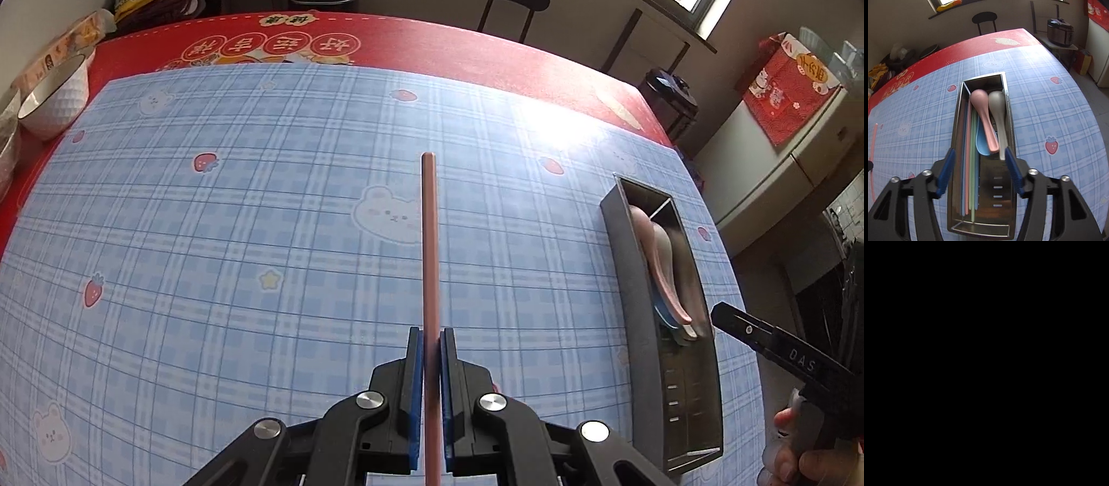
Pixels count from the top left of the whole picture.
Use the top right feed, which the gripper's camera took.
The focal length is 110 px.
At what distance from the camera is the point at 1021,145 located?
7.28 inches

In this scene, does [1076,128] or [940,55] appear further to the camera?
[940,55]

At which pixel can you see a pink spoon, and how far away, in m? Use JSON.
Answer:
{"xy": [984, 119], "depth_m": 0.199}

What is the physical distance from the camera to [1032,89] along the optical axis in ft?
0.76

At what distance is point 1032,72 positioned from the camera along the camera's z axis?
0.26 m

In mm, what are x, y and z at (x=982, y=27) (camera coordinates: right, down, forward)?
(-32, -941, 878)

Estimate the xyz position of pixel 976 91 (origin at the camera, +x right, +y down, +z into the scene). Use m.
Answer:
(-0.024, -0.057, 0.222)

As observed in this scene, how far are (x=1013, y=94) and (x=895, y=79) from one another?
671mm

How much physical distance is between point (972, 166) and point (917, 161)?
5.45 inches

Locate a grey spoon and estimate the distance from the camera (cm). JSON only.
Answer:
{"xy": [998, 119], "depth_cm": 19.8}

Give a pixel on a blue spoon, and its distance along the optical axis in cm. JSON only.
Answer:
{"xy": [981, 142], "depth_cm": 18.5}

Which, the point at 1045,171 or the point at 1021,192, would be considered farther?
the point at 1045,171

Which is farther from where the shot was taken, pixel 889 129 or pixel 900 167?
pixel 889 129

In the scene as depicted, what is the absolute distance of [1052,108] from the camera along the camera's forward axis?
0.660 ft

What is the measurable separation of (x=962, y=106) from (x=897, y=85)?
50.3cm

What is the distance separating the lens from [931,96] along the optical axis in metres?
0.30

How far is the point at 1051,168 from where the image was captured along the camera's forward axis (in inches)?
6.06

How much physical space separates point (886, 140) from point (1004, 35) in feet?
2.01

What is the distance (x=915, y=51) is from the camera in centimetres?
90.0

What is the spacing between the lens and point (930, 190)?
0.06 metres
